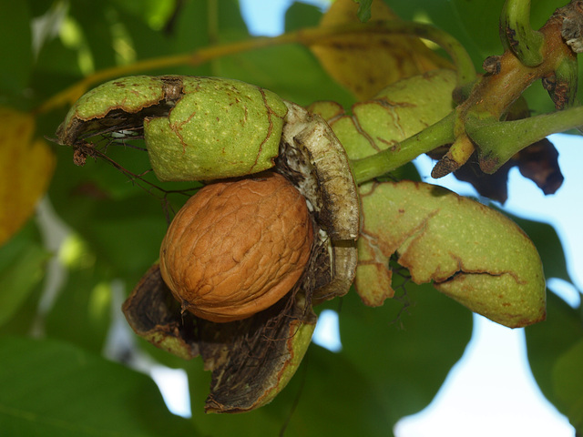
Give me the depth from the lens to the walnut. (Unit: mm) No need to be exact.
175 mm.
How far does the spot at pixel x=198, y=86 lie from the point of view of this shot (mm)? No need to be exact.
165 mm.
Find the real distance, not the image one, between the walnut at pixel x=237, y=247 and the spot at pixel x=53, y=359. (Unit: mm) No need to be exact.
79 mm.
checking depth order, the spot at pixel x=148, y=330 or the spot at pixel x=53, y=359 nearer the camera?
The spot at pixel x=148, y=330.
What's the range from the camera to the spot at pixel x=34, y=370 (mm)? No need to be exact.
225 mm.
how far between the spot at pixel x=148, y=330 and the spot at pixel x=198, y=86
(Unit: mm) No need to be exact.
60 mm.
